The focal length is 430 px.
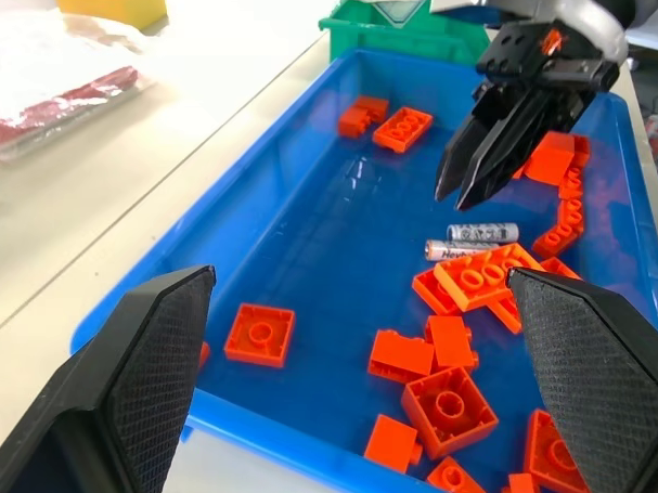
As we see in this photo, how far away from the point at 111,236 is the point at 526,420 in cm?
26.6

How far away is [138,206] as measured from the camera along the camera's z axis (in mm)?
307

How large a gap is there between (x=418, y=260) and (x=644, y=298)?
0.116 m

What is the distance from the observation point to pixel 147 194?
31.6 centimetres

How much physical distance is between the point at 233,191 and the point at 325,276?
0.242 ft

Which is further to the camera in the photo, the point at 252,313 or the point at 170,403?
the point at 252,313

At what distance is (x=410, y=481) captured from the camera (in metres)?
0.133

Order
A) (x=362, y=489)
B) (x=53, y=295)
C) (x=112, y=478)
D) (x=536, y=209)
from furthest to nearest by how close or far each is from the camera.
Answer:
(x=536, y=209) → (x=53, y=295) → (x=362, y=489) → (x=112, y=478)

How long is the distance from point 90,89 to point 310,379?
34.4cm

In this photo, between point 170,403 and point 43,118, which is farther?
point 43,118

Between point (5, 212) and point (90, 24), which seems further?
point (90, 24)

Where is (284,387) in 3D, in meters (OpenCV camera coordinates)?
(-0.021, 0.068, 0.205)

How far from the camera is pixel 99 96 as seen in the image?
392mm

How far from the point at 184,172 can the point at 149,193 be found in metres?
0.033

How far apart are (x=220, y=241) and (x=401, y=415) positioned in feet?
0.419

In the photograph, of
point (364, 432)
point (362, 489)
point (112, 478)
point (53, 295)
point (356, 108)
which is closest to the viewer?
point (112, 478)

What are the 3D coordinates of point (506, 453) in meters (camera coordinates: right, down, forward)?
(0.077, 0.091, 0.186)

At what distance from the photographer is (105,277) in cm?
25.6

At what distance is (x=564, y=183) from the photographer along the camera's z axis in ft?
1.053

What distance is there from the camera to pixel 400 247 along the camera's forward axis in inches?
10.92

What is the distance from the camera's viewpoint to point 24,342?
0.734ft

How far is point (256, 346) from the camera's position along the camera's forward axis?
20.9cm

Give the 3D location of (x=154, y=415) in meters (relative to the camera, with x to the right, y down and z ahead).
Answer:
(-0.028, 0.027, 0.068)
